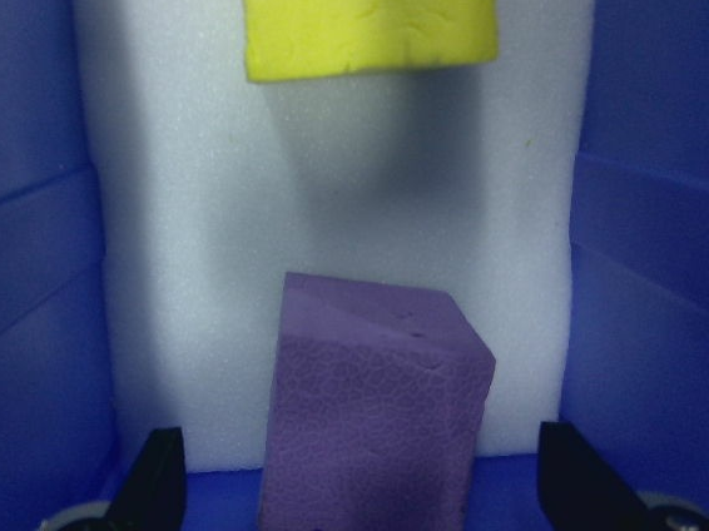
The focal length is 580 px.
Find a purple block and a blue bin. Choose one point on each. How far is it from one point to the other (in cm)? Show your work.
Purple block: pixel (385, 371), depth ≈ 15.9 cm
Blue bin: pixel (11, 427), depth ≈ 15.4 cm
Difference in the image plane ≈ 10.1 cm
Depth difference = 15.9 - 15.4 = 0.5 cm
Total distance = √(difference in the image plane² + depth difference²) = √(10.1² + 0.5²) = 10.1 cm
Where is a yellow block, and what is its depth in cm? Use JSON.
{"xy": [340, 1], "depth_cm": 13.3}
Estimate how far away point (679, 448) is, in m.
0.157
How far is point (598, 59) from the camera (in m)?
0.189
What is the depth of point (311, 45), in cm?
13.5
